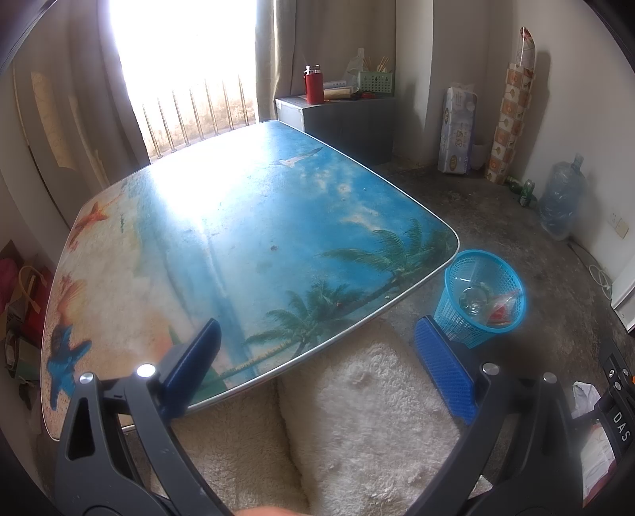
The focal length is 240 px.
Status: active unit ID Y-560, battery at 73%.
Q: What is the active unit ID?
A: The active unit ID is Y-560.
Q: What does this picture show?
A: It shows a room with a beach-themed table by a bright window, seen past the dark jaws and blue pads of a gripper.
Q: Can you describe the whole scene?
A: A table printed with a beach, palm trees and starfish stands in a room beside a bright window with railings. A blue basket, a large clear water bottle and a tall patterned roll are on the floor to the right, and a red flask sits on a grey cabinet at the back. Fluffy whitish fabric and the dark gripper jaws with blue pads are in the foreground.
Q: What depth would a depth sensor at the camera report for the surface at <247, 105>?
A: Approx. 193.1 centimetres.
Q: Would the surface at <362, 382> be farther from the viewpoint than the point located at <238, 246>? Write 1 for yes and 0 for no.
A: 0
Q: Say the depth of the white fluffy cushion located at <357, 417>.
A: Approx. 15.7 centimetres.
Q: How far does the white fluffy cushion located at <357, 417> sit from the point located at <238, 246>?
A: Approx. 21.2 centimetres.
